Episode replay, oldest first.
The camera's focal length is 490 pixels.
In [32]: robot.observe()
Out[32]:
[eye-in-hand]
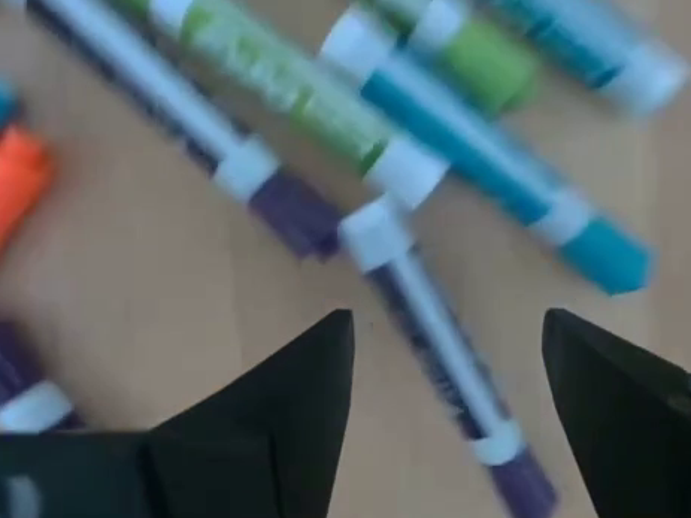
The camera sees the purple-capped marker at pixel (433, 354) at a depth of fifteen centimetres.
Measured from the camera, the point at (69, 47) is fourteen centimetres away.
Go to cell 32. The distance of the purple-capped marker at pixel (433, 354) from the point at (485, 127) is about seven centimetres.
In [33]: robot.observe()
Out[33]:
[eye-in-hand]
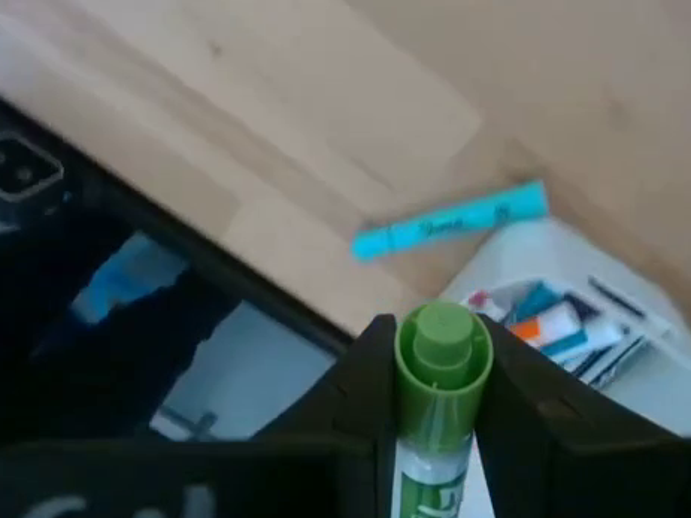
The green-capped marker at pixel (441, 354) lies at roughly eight centimetres from the camera.
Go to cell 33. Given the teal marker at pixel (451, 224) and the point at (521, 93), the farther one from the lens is the teal marker at pixel (451, 224).
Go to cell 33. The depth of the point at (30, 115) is thirty-four centimetres.
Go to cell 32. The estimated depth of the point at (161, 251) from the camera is sixteen centimetres.
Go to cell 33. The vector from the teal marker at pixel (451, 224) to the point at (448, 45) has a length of ten centimetres.
